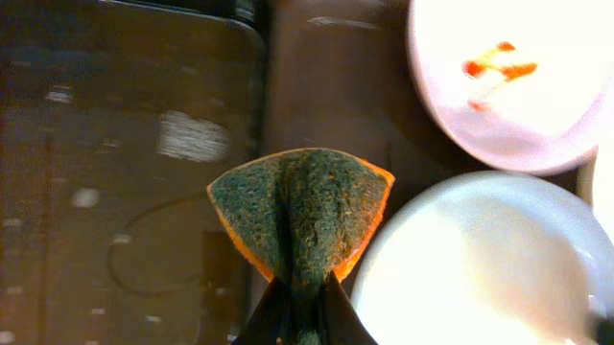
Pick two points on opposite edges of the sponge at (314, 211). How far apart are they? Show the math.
True size ~ 4.2 cm
Edges: (270, 155), (355, 263)
Size in the image = sqrt((355 - 270)**2 + (263 - 155)**2) = 137 px
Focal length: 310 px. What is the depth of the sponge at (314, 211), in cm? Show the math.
Depth = focal length * true size / size in the image = 310 * 4.2 / 137 = 9.5 cm
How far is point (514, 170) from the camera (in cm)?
21.6
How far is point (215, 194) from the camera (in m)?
0.100
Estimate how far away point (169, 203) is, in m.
0.190
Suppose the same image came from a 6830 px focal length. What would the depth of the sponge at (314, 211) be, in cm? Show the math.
Depth = focal length * true size / size in the image = 6830 * 4.2 / 137 = 209.4 cm
